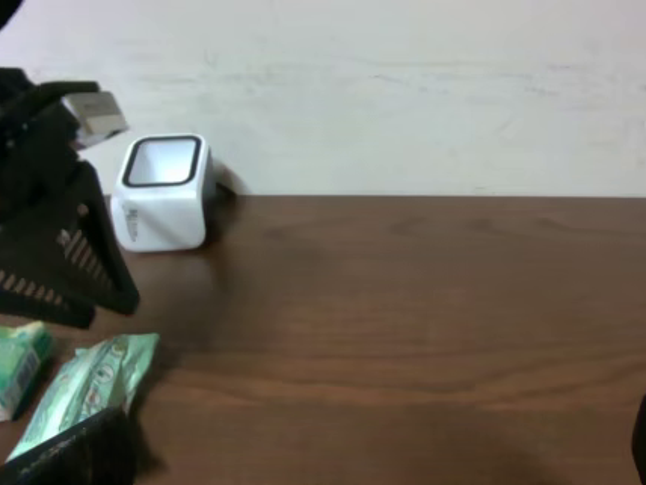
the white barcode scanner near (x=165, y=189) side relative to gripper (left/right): left
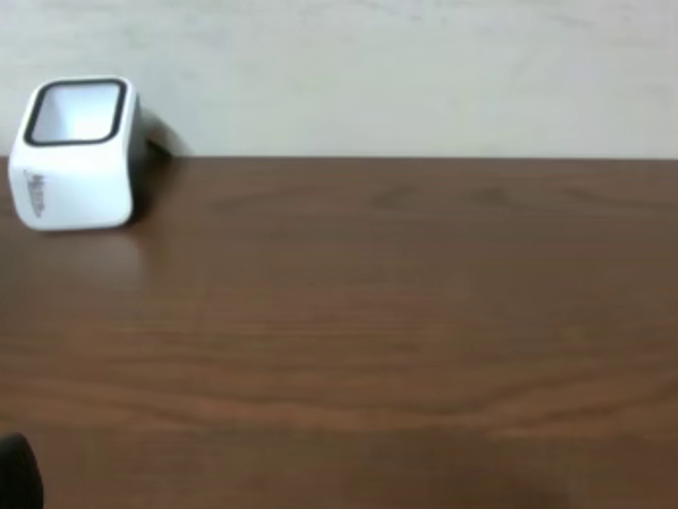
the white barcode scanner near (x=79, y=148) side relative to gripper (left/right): left
